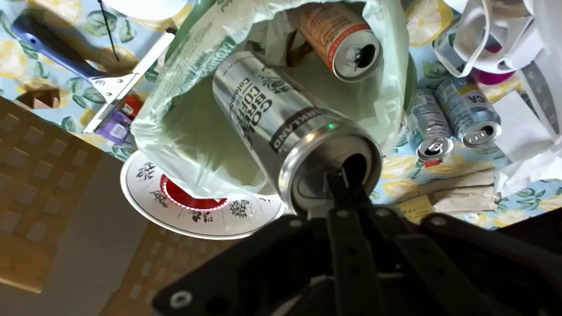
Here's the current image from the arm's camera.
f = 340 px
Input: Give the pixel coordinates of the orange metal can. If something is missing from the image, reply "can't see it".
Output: (331, 32)
